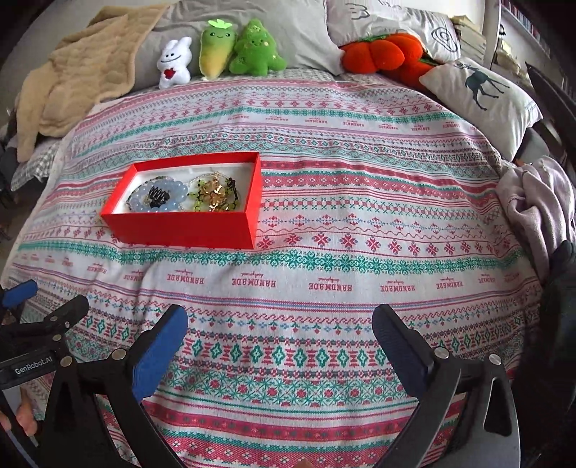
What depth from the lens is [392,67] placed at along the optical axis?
1.666 ft

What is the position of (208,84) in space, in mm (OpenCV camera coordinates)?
(-175, -379, 407)

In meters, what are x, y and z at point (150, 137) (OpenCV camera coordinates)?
(-0.258, -0.208, 0.342)

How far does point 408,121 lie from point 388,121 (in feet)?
0.151

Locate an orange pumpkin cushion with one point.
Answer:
[382, 54]

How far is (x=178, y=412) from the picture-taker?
12.4 centimetres

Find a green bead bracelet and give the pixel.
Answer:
[196, 205]

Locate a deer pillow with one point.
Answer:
(482, 94)

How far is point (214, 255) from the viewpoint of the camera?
0.702 feet

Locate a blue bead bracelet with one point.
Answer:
[144, 202]

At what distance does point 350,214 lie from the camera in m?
0.244

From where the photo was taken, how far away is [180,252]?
0.217m

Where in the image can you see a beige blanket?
(72,83)

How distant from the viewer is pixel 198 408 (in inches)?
5.11

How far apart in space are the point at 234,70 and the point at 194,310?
0.659 m

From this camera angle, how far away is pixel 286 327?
0.184m

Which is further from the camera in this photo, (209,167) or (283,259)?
(209,167)

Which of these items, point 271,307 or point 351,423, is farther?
point 271,307

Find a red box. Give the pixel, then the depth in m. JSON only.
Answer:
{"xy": [187, 227], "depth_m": 0.201}

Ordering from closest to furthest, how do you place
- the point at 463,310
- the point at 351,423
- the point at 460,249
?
the point at 351,423, the point at 463,310, the point at 460,249

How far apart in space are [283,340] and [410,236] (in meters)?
0.185

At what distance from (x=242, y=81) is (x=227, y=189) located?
1.214 feet

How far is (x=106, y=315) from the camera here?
177 millimetres
